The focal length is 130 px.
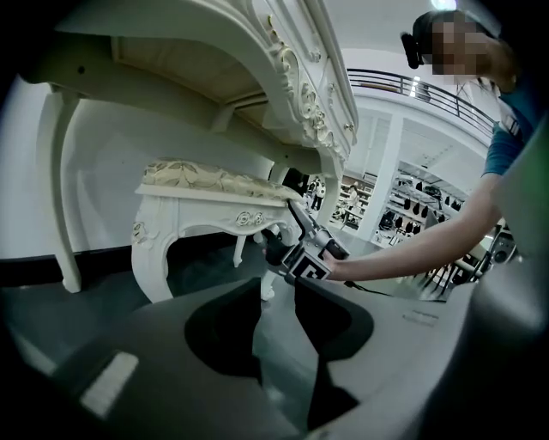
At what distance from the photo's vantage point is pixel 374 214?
176.1 cm

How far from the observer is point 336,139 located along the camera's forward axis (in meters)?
0.28

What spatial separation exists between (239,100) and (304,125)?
220 millimetres

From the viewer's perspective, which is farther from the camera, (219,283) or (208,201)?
(219,283)

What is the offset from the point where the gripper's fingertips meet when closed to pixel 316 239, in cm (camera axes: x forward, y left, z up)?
(12.8, -6.8, 1.0)

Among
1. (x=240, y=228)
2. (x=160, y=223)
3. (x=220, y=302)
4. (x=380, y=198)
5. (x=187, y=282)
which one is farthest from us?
(x=380, y=198)

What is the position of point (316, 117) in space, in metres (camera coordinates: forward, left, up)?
(0.173, -0.062, 0.160)

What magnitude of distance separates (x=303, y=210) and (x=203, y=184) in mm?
192

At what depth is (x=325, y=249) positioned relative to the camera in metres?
0.24

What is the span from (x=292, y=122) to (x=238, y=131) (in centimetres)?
31.8

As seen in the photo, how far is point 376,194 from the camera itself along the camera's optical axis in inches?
68.67

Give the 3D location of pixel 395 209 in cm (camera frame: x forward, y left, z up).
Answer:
(167.0, -191.9, 11.7)

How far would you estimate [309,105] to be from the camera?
0.15 metres

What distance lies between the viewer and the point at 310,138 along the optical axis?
0.658ft

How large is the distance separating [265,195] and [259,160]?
1.285 feet

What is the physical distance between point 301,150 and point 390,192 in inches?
79.30

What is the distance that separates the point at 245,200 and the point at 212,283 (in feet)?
1.48

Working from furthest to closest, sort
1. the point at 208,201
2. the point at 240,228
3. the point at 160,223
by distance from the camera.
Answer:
the point at 240,228, the point at 208,201, the point at 160,223

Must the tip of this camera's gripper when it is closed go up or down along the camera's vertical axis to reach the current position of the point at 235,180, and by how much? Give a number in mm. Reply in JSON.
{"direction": "up", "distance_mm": 109}

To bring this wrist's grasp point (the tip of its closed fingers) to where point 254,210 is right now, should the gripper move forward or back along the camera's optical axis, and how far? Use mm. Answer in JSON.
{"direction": "forward", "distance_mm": 125}

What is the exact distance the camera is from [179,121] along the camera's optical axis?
261 millimetres

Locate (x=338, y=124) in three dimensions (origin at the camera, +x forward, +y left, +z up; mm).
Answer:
(267, -154, 234)

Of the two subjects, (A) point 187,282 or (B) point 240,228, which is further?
(A) point 187,282

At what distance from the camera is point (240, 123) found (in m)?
0.36

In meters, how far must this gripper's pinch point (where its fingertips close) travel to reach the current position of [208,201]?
0.14

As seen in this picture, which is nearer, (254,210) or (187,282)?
(254,210)

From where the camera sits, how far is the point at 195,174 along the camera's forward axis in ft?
0.47
